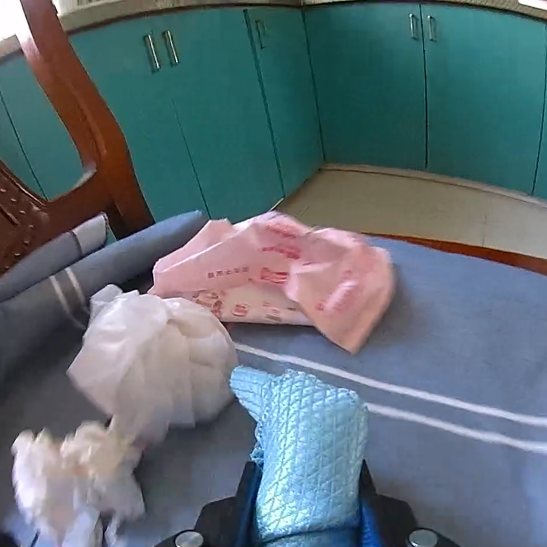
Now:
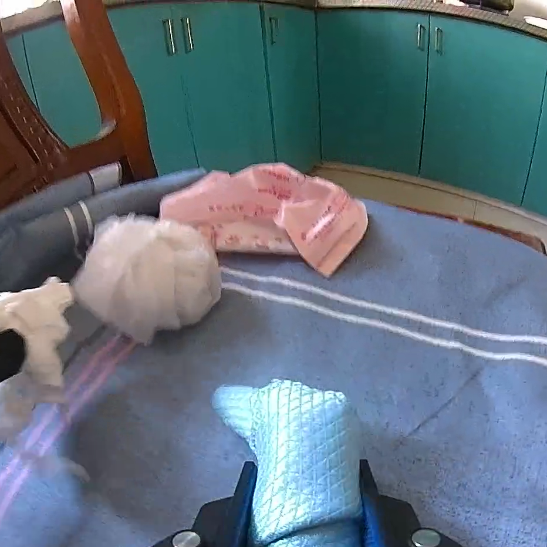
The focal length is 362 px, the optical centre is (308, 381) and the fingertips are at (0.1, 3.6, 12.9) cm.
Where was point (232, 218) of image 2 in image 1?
[236, 282]
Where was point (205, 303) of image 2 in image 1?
[223, 397]
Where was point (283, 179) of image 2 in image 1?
[291, 237]
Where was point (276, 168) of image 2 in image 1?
[281, 225]
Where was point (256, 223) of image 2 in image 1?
[264, 288]
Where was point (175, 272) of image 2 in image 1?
[190, 363]
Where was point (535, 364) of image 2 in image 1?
out of view
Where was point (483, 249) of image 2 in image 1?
[520, 303]
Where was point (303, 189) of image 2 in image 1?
[315, 249]
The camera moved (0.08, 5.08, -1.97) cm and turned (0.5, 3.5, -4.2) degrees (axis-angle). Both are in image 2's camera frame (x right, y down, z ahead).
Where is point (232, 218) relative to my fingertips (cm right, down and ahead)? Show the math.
Same point in image 1: (236, 282)
Lens distortion: too large to triangulate
Depth by eye ≈ 22.2 cm
Right of the camera ≈ -5.1 cm
Down from the camera ≈ -11.0 cm
From the fingertips = (right, down, depth) - fingertips = (-5.1, -11.0, 22.2) - (0.1, 3.6, 12.9) = (-5.2, -14.6, 9.3) cm
Between the fingers? no
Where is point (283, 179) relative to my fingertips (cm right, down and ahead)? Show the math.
Same point in image 1: (291, 237)
Lens distortion: too large to triangulate
Depth by eye ≈ 20.1 cm
Right of the camera ≈ -1.6 cm
Down from the camera ≈ -12.6 cm
From the fingertips = (right, down, depth) - fingertips = (-1.6, -12.6, 20.1) - (0.1, 3.6, 12.9) = (-1.7, -16.2, 7.2) cm
Between the fingers? no
